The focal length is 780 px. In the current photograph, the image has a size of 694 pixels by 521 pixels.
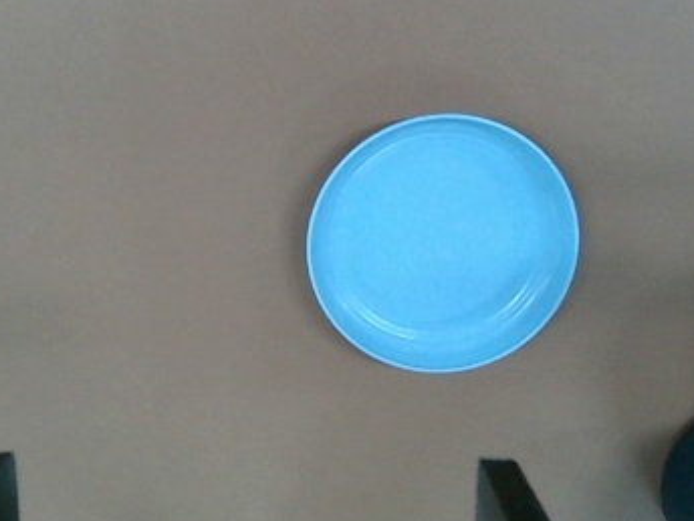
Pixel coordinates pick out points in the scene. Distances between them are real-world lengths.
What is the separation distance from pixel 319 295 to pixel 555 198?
0.615ft

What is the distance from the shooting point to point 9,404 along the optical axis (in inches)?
24.82

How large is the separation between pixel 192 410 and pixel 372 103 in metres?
0.28

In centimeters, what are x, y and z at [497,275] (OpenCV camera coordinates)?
(11.3, 1.0, 60.3)

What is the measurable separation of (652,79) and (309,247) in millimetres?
276

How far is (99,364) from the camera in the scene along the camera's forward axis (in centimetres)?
62.2

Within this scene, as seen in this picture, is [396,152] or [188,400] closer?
[396,152]

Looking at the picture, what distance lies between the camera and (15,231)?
1.911ft

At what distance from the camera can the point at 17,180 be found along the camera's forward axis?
56.9 centimetres

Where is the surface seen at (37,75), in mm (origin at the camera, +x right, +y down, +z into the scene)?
(-224, -133, 544)

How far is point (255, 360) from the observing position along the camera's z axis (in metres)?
0.63

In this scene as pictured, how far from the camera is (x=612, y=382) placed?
25.41 inches

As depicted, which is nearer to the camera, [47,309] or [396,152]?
[396,152]

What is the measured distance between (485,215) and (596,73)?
0.423 ft

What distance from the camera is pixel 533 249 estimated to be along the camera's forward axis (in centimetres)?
59.7

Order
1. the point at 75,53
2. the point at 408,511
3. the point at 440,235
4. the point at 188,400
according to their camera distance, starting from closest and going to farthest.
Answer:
the point at 75,53 < the point at 440,235 < the point at 188,400 < the point at 408,511

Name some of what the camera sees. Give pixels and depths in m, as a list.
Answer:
- blue plate (444,243): 0.593 m

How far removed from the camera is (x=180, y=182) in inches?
22.65
